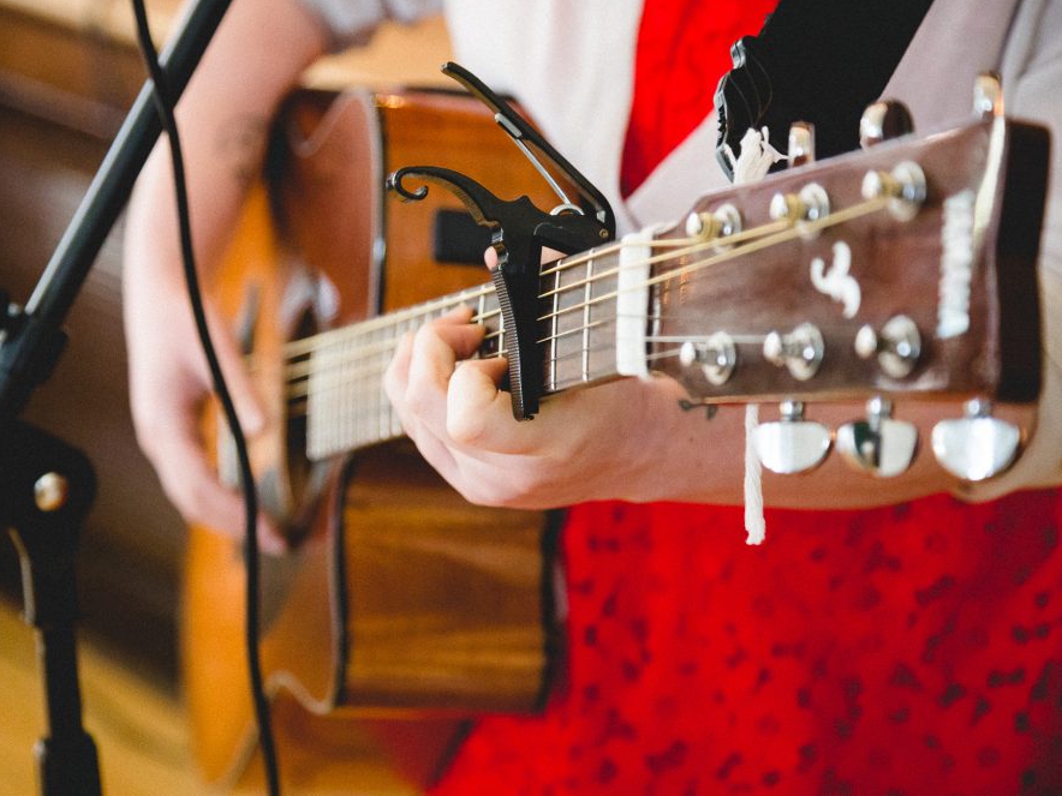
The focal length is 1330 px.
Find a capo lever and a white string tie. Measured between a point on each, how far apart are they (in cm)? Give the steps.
Capo lever: pixel (519, 234), depth: about 43.3 cm
White string tie: pixel (751, 484), depth: about 40.5 cm
Offset across the image: about 10.5 cm
Depth offset = 43.3 - 40.5 = 2.8 cm
Straight-line distance = sqrt(offset across the image^2 + depth offset^2) = sqrt(10.5^2 + 2.8^2) = 10.9 cm
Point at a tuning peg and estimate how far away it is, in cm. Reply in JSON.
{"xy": [877, 442], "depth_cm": 34.4}
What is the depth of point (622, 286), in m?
0.422
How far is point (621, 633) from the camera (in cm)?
60.7
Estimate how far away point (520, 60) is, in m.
0.631
